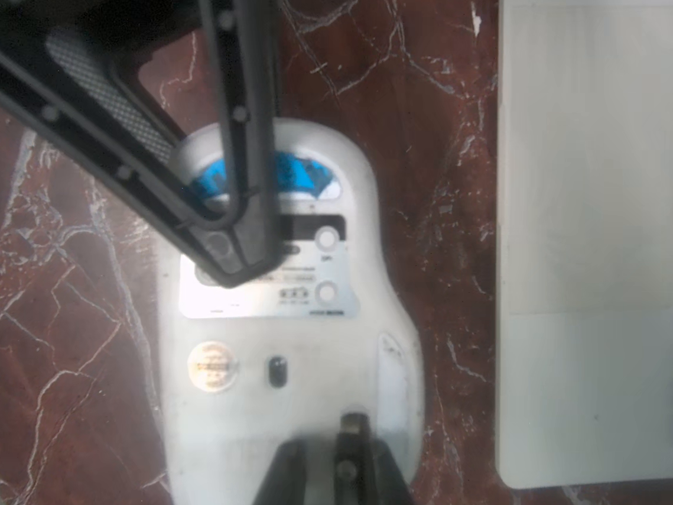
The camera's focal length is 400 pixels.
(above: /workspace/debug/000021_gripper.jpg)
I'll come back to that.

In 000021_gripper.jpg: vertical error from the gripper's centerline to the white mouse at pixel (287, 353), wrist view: 23mm up
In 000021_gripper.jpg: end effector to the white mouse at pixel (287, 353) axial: 9mm
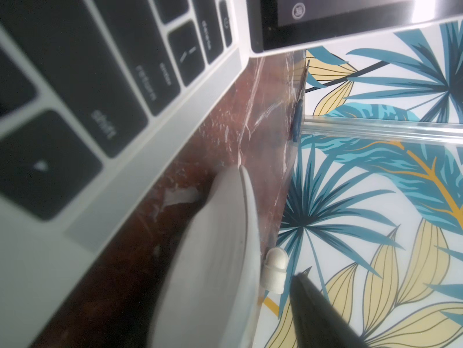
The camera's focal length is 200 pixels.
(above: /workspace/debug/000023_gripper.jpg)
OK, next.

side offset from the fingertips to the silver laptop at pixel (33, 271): 42mm to the left
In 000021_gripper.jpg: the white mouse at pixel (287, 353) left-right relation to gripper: Left
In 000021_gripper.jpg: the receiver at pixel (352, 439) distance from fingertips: 9mm
